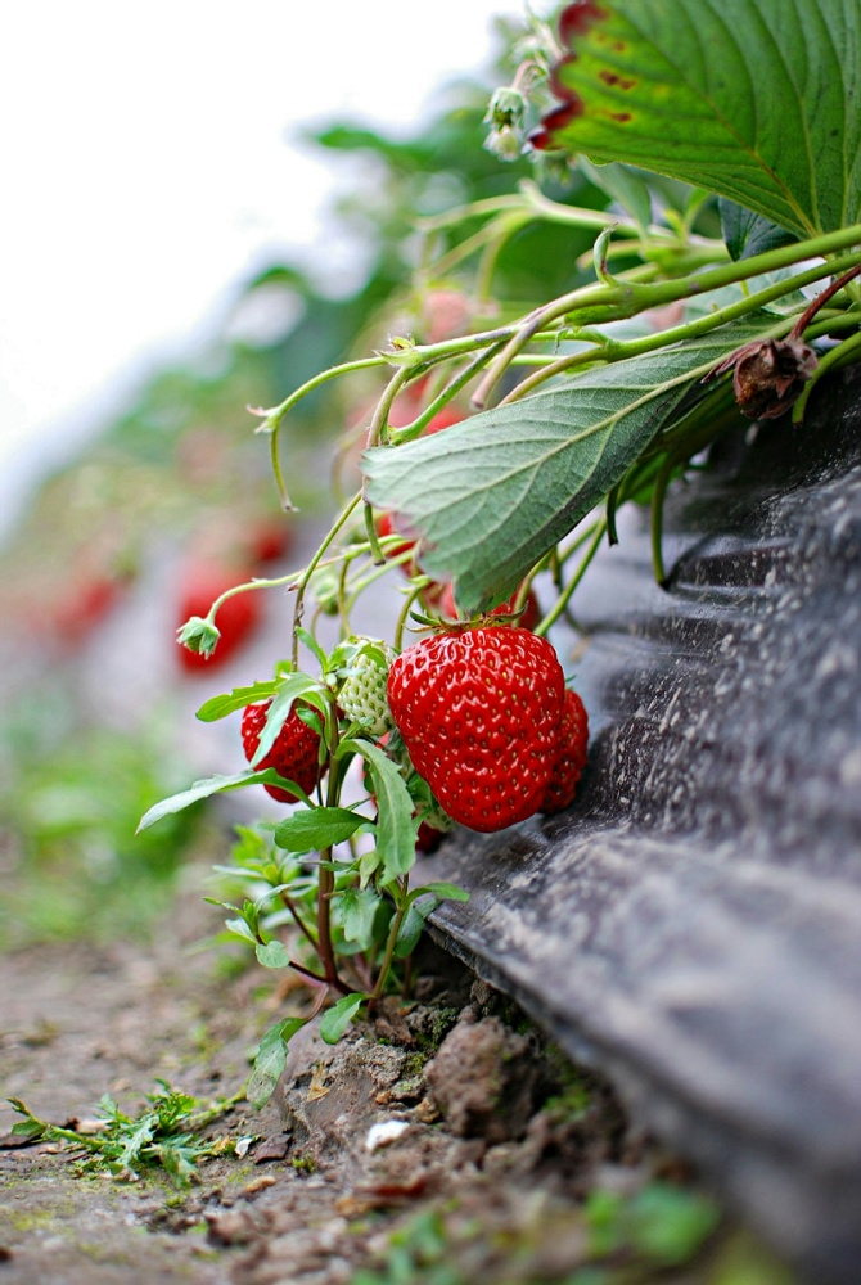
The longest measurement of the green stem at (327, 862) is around 2.3 in.
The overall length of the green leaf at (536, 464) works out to 3.2 in.
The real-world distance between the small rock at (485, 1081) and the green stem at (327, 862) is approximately 2.2 in.
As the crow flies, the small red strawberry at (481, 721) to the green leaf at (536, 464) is 2.0 in.
